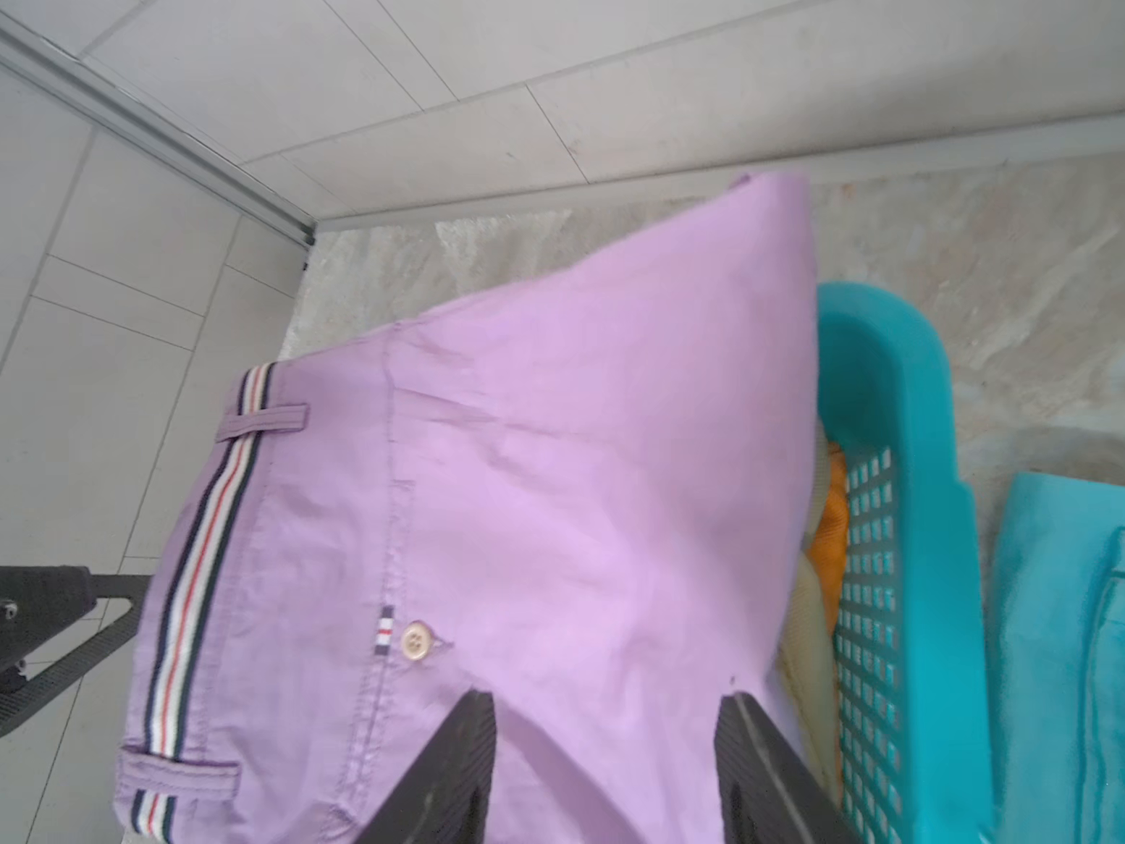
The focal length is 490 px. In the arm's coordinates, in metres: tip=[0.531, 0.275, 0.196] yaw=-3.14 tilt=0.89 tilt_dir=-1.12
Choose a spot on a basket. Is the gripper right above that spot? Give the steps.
Basket: pixel (907, 640)
Where the gripper would land: (778, 634)
Error right in the image ~ 0.053 m
Error up in the image ~ 0.008 m
Image right, in the arm's axes = (cos(yaw), sin(yaw)) = (cos(-3.14), sin(-3.14)) = (-1.000, -0.002)
Image up, in the arm's axes = (-sin(yaw), cos(yaw)) = (0.002, -1.000)
Move = error right * image right + error up * image up = 0.053 * (-1.000, -0.002) + 0.008 * (0.002, -1.000) = (-0.053, -0.008) m
Goal = tip + move = (0.531, 0.275) + (-0.053, -0.008) = (0.478, 0.267) m
Length of the move = sqrt((-0.053)**2 + (-0.008)**2) = 0.054 m
Lined up (within 0.02 m)? 0.054 >= 0.02, so no
